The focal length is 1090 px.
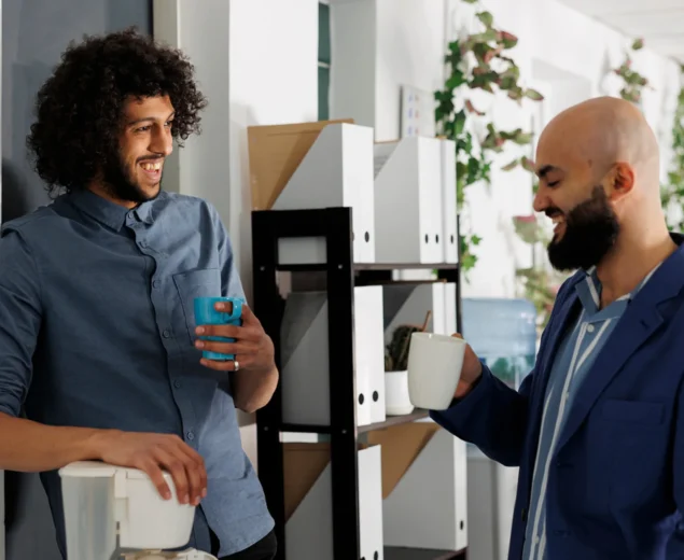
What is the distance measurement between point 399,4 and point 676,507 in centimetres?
266

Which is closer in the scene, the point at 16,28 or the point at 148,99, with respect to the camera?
the point at 148,99

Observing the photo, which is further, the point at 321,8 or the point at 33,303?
the point at 321,8

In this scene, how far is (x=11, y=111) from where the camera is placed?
2.23 meters

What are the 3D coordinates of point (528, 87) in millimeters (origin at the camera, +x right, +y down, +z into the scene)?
(811, -836, 4750)

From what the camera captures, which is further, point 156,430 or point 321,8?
point 321,8

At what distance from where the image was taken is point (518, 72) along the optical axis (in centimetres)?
437

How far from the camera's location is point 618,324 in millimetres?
1624

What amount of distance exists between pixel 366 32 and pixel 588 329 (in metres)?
2.21

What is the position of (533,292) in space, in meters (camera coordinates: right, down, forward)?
(0.84, 0.05, 4.80)

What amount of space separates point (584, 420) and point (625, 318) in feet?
0.54

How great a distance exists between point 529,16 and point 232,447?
3.34 m

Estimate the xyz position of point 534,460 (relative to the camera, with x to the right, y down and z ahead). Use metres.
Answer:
(0.31, 0.29, 1.77)

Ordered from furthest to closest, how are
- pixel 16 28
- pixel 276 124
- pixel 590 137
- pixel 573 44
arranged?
pixel 573 44, pixel 276 124, pixel 16 28, pixel 590 137

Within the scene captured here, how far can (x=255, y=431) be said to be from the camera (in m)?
2.70

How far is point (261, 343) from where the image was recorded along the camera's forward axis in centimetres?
183

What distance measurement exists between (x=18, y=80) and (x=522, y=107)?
9.76ft

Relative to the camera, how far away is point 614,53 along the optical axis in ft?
18.7

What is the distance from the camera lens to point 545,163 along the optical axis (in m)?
1.71

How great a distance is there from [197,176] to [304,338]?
484 mm

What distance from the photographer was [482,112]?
4172mm

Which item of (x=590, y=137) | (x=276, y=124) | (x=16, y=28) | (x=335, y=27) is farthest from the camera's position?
(x=335, y=27)

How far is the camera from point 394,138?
3795 mm
